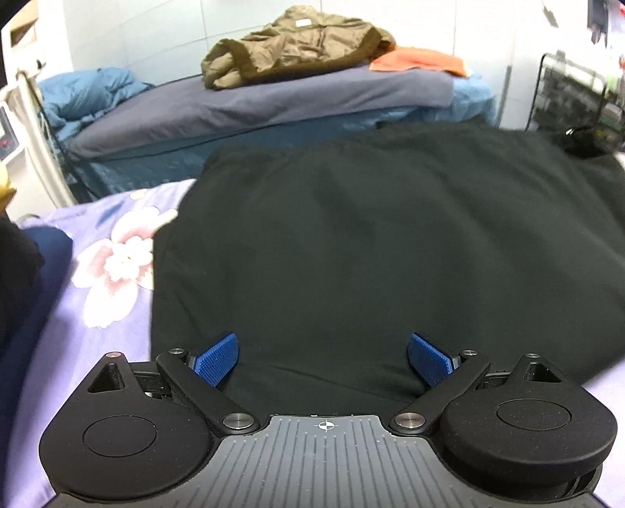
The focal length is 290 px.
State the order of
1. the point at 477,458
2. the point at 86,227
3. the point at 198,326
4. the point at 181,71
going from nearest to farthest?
1. the point at 477,458
2. the point at 198,326
3. the point at 86,227
4. the point at 181,71

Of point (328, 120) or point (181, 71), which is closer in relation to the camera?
point (328, 120)

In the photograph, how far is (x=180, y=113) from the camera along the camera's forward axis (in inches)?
28.25

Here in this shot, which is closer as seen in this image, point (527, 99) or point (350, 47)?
point (350, 47)

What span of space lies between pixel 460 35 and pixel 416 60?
2.025ft

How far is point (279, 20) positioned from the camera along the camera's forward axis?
0.73 metres

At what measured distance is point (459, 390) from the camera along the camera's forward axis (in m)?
0.07

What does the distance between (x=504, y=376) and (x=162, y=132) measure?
0.96 m

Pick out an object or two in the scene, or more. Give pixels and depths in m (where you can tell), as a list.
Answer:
- black garment [391, 242]
- floral bedsheet [117, 249]: 0.284 m

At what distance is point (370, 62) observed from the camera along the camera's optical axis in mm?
733

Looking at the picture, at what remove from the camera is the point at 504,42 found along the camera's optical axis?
32.65 inches

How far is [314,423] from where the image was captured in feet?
0.20

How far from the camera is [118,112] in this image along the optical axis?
88.4 cm

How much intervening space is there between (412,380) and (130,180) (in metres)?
1.10

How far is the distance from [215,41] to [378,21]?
2.585ft

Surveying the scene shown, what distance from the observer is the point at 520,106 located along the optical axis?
1.01 m

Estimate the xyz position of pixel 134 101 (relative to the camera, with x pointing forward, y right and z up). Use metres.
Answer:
(0.981, -0.862, 0.743)

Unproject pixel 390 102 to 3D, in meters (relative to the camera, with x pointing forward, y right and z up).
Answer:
(0.603, 0.160, 0.379)
